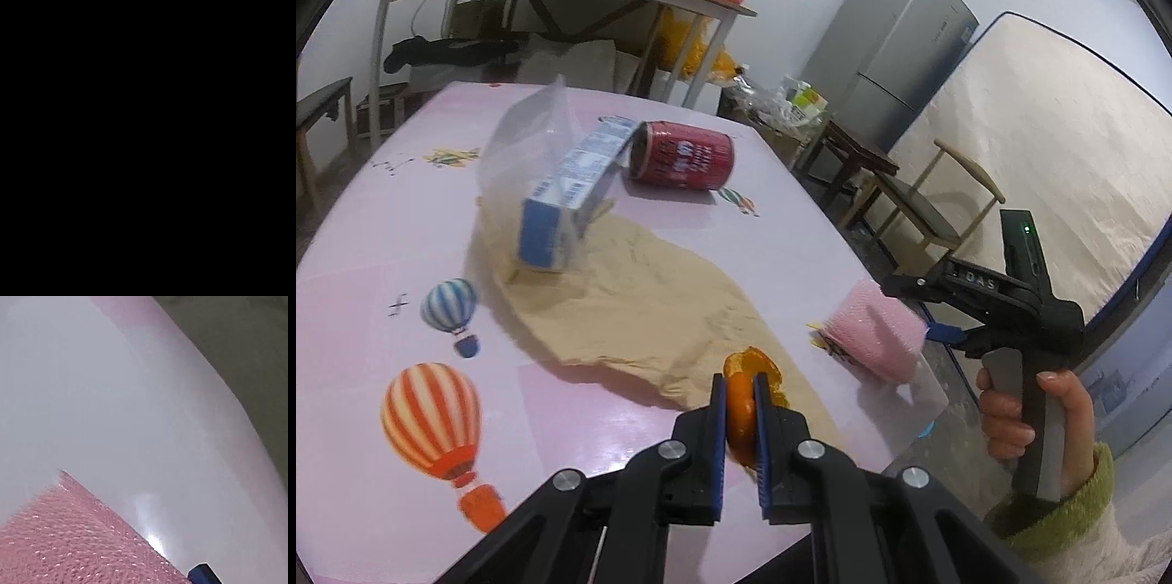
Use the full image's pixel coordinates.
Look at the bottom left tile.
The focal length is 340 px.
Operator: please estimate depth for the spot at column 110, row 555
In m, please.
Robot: 0.113
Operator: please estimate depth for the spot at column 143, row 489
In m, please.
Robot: 0.158
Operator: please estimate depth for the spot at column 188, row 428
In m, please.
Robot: 0.172
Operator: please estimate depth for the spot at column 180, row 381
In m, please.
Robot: 0.190
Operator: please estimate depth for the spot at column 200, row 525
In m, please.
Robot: 0.144
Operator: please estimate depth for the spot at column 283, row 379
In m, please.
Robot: 0.755
